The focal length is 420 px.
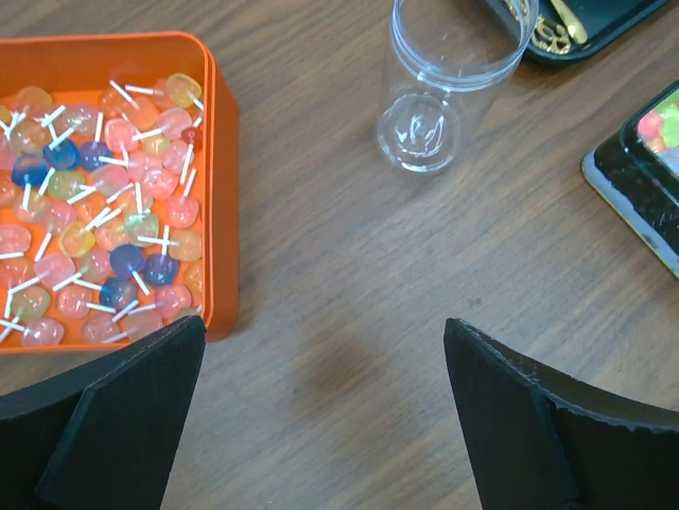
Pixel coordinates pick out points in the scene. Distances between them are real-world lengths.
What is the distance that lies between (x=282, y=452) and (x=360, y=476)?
2.00 inches

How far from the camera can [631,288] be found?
274mm

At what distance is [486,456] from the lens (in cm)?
10.6

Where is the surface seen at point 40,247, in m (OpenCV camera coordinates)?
(-0.205, -0.008, 0.275)

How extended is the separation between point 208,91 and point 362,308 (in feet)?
0.53

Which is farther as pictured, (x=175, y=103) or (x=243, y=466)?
(x=175, y=103)

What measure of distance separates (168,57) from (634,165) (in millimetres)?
297

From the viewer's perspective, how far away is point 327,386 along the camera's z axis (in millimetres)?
266

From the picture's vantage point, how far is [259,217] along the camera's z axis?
0.28 metres

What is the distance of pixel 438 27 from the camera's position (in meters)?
0.31

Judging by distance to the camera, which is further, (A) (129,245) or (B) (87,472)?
(A) (129,245)

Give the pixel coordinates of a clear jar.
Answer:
[450,84]

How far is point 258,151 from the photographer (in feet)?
0.96

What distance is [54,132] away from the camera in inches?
11.14

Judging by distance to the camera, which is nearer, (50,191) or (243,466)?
(243,466)

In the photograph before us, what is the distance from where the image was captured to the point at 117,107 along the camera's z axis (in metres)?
0.29

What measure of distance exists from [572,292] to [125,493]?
0.27 m

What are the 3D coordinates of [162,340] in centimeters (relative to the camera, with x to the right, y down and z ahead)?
(-5.1, 2.3, 11.5)
